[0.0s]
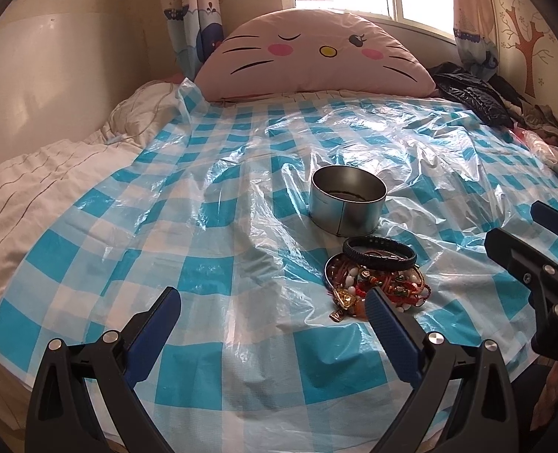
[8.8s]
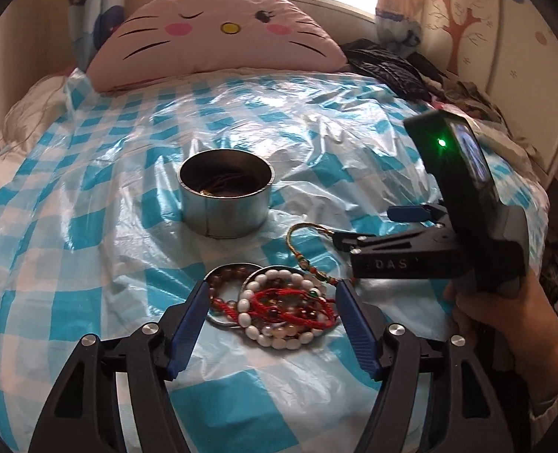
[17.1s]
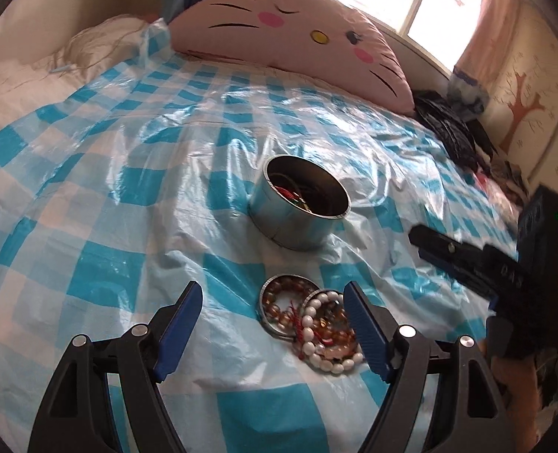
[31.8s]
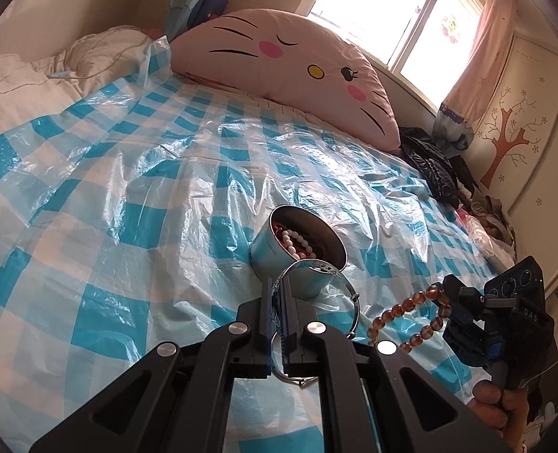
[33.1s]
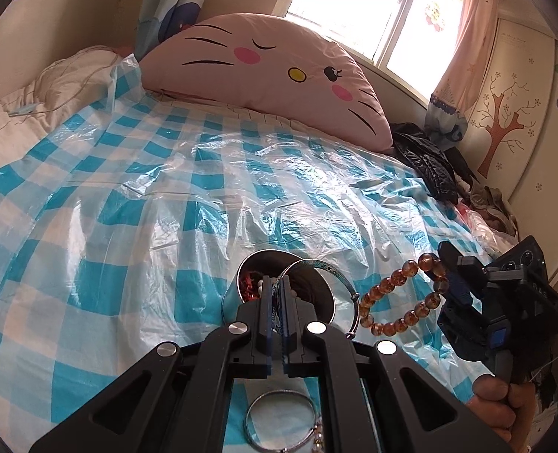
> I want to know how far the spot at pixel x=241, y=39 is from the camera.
24 inches.
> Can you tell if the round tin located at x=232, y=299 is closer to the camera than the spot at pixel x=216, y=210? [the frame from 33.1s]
Yep.
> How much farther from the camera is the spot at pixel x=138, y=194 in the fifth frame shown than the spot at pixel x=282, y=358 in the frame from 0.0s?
5 inches.
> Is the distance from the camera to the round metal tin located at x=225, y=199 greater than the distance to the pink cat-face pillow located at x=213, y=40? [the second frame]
Nope.
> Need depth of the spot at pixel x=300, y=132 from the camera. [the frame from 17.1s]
16 inches.
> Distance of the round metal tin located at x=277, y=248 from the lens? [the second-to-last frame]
8 inches.
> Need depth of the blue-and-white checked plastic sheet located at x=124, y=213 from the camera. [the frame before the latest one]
8 inches.
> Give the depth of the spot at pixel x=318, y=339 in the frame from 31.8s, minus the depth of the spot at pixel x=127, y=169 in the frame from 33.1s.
-9 inches.
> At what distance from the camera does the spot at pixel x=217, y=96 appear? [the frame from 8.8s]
22 inches.
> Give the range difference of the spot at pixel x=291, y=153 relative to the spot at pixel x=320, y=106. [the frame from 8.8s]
-9 inches.
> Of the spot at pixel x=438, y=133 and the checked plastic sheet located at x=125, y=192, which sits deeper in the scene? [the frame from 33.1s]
The spot at pixel x=438, y=133.
